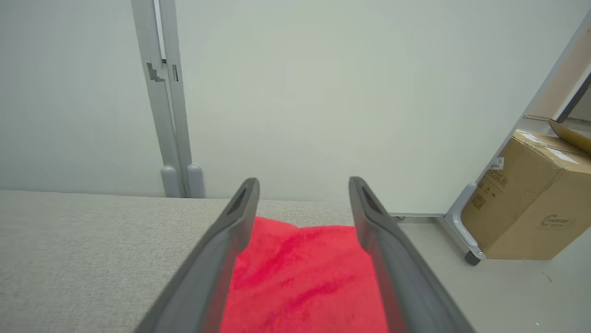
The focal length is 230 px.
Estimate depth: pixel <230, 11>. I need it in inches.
15.4
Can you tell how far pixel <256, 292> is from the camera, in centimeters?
21.9
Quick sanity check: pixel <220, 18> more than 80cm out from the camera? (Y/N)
N
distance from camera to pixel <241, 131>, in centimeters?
53.1
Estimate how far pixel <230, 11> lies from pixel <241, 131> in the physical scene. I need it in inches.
9.3
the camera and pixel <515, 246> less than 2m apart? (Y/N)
Y
